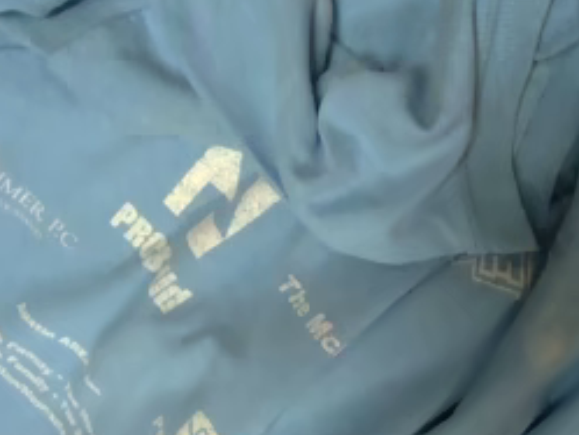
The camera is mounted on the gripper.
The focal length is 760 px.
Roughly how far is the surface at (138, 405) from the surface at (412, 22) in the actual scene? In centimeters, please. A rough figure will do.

19 centimeters

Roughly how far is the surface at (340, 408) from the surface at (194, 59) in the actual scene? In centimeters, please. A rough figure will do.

14 centimeters

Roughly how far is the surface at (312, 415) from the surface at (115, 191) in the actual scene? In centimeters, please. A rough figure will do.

11 centimeters

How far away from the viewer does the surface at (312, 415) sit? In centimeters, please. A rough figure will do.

29 centimeters

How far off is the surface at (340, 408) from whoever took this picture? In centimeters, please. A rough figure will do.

28 centimeters

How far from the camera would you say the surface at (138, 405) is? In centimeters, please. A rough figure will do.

31 centimeters

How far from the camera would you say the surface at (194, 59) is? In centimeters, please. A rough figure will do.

27 centimeters

